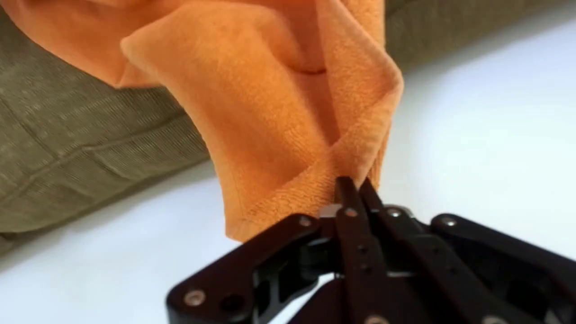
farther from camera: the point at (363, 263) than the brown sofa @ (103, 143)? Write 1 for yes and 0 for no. 0
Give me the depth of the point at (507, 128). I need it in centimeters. 46.1cm
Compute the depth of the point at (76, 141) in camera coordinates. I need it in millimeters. 430mm
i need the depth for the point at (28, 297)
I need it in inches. 24.2in
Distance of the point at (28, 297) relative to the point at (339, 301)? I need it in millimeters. 759mm
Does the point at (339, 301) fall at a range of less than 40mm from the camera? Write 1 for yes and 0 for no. 0
